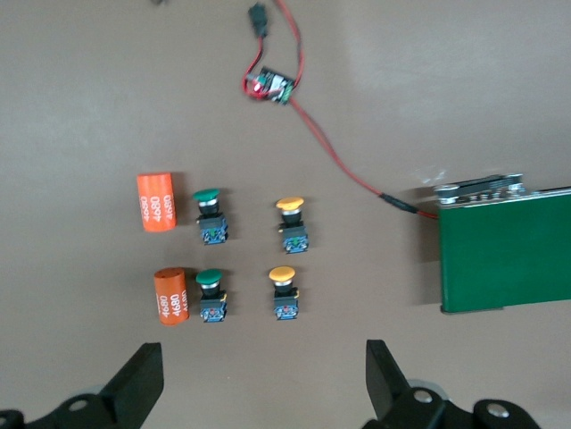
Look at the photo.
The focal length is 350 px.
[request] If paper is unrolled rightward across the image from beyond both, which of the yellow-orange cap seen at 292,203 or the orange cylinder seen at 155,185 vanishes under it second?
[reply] The yellow-orange cap
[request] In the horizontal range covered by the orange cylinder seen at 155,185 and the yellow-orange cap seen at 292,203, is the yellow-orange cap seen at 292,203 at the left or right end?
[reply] Right
